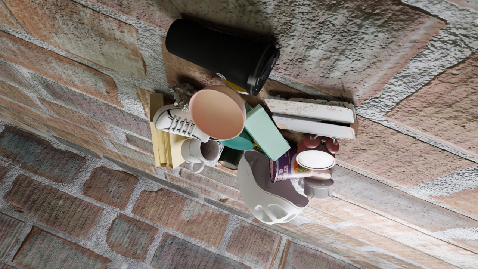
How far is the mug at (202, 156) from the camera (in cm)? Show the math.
Endpoints: (180, 152), (219, 152)
Real span ≈ 12.4 cm
Apparent span = 219 − 180 = 39 px
Focal length ≈ 340 px
Depth = focal length × real span / apparent span = 340 × 12.4 / 39 = 108.1 cm
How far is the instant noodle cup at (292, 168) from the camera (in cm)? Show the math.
Endpoints: (270, 177), (312, 170)
Real span ≈ 13.4 cm
Apparent span = √((312 − 270)² + (177 − 170)²) = 43 px
Depth = focal length × real span / apparent span = 340 × 13.4 / 43 = 106.0 cm
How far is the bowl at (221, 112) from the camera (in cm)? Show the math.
Endpoints: (189, 112), (246, 112)
Real span ≈ 14.6 cm
Apparent span = 246 − 189 = 57 px
Depth = focal length × real span / apparent span = 340 × 14.6 / 57 = 87.1 cm
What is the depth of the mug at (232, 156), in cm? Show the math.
Endpoints: (234, 149), (226, 167)
Real span ≈ 7.7 cm
Apparent span = √((234 − 226)² + (167 − 149)²) = 20 px
Depth = focal length × real span / apparent span = 340 × 7.7 / 20 = 130.9 cm
